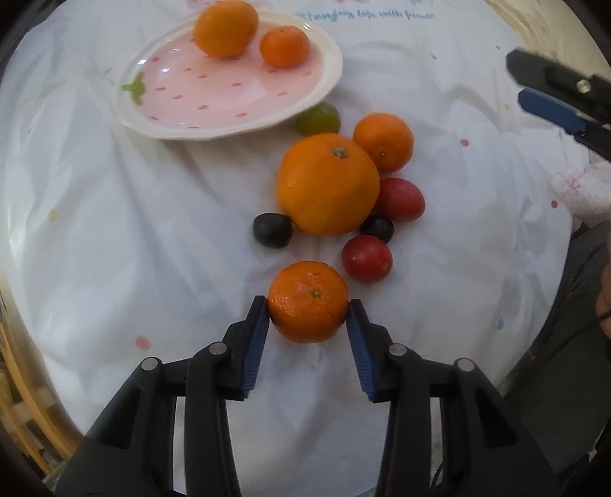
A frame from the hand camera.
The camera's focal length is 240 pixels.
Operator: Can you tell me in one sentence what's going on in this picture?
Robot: A black two-fingered gripper is closed around an orange citrus fruit on a white-covered table, with other orange, red, green and dark fruit-like items and a pink and white plate nearby.
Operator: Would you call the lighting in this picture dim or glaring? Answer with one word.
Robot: Dim
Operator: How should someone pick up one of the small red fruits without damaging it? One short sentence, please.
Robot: Hold it gently around its sides with light pressure so it doesn't get squashed.
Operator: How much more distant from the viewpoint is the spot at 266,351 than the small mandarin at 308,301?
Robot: 2.9 cm
